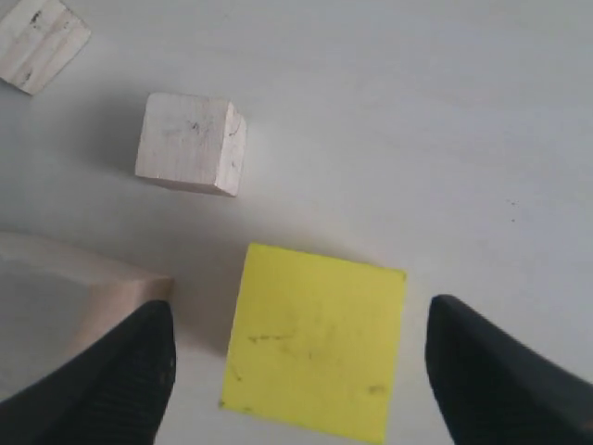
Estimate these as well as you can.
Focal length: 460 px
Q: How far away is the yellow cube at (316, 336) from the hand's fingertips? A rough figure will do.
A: Around 5 cm.
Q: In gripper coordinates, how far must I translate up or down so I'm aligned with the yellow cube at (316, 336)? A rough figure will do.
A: 3 cm down.
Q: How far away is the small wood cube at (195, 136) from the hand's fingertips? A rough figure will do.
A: Around 12 cm.
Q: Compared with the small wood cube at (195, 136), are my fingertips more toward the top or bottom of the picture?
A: Bottom.
